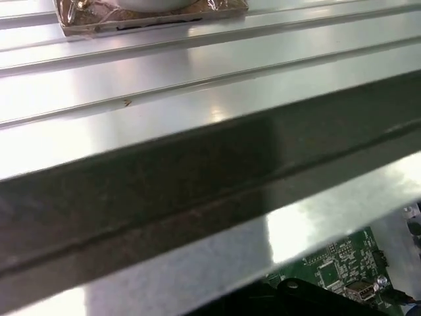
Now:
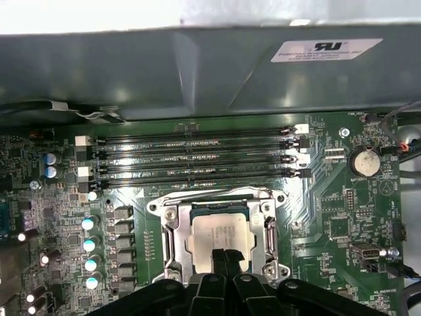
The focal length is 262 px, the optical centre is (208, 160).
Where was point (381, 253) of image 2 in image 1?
[375, 288]
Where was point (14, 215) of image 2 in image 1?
out of view
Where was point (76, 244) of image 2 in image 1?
out of view
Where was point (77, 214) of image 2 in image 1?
out of view
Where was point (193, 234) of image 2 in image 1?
out of view
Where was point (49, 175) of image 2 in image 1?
out of view
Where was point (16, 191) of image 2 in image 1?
out of view
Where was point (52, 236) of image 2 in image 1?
out of view
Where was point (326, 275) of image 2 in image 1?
out of view
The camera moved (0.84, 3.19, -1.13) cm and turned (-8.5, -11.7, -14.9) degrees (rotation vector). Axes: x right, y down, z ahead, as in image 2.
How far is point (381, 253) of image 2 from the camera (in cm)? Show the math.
In image 1: (375, 288)
Lens distortion: small
Corrected for the turn = (375, 288) rotated by (8.5, 11.7, 14.9) degrees = (405, 305)
Parallax in y = 305 - 253 = 52 px
Pixels from centre = 305 - 160 = 145 px
Depth = (focal length * move down - pixels from centre * move ahead) / parallax = (262 * 3.19 - 145 * (-1.13)) / 52 = (835.78 - (-163.85)) / 52 = 999.63 / 52 = 19.2 cm
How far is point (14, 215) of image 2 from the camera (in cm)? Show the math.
In image 1: out of view, so can't triangulate
Depth by eye: about 18.4 cm
